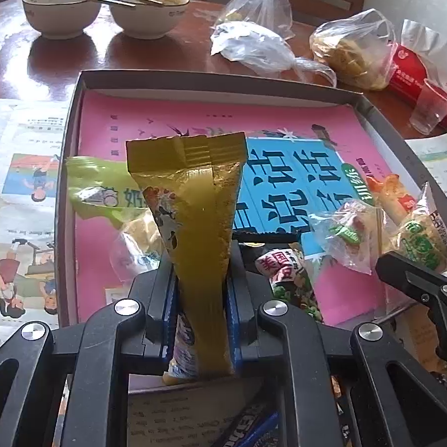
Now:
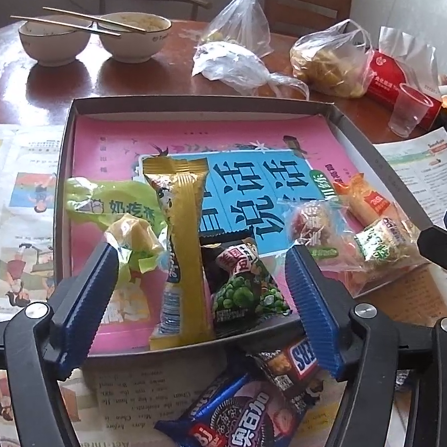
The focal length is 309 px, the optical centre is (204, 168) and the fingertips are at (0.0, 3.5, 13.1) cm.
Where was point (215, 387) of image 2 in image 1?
[251, 417]
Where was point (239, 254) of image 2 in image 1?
[284, 260]
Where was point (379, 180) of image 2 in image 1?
[410, 178]
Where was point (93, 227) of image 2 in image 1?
[104, 223]
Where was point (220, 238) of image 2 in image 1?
[262, 237]
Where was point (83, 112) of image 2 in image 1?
[91, 86]
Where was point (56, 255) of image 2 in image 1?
[58, 254]
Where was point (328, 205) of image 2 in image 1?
[362, 203]
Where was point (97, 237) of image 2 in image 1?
[109, 236]
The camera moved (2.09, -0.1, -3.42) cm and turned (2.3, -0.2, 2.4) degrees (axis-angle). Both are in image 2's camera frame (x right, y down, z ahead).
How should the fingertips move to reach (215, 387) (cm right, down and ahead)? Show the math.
In image 1: (251, 417)
Lens distortion: too large to triangulate
Estimated depth: about 13.7 cm
Right of the camera: about 0.6 cm
Down from the camera: about 11.9 cm
From the fingertips = (right, down, depth) - fingertips = (0.6, 11.9, 13.7) - (0.0, 3.5, 13.1) = (0.6, 8.4, 0.6) cm
Would the fingertips close on that exact spot? no
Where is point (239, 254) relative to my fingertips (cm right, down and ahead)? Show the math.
In image 1: (284, 260)
Lens distortion: small
Without the rotation = (284, 260) rotated by (-2.3, 0.2, -2.4) degrees = (290, 270)
Disparity in x = 290 - 239 = 51 px
Pixels from centre = 290 - 204 = 86 px
Depth = (focal length * move right - pixels from centre * move ahead) / disparity = (309 * 2.09 - 86 * (-3.42)) / 51 = (645.81 - (-294.12)) / 51 = 939.93 / 51 = 18.4 cm
Right of the camera: about 2.1 cm
Down from the camera: about 5.3 cm
From the fingertips = (right, down, depth) - fingertips = (2.1, 5.3, 18.4) - (0.0, 3.5, 13.1) = (2.1, 1.8, 5.3) cm
Would the fingertips close on that exact spot? no
